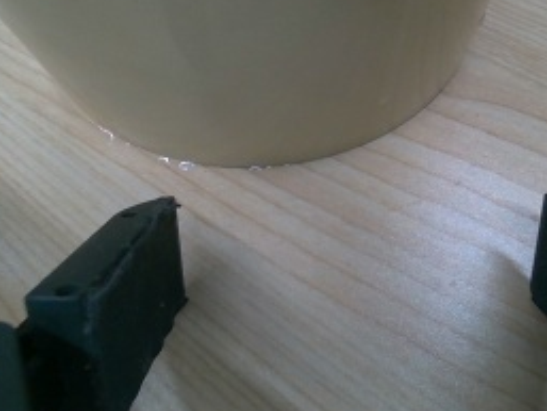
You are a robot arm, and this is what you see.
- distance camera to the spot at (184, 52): 0.083 meters
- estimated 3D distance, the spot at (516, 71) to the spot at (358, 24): 0.073 meters
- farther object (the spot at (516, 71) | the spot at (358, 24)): The spot at (516, 71)
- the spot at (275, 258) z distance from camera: 0.108 meters
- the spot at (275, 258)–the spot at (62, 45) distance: 0.062 meters
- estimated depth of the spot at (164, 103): 0.098 meters
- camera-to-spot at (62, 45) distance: 0.093 meters
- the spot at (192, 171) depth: 0.120 meters
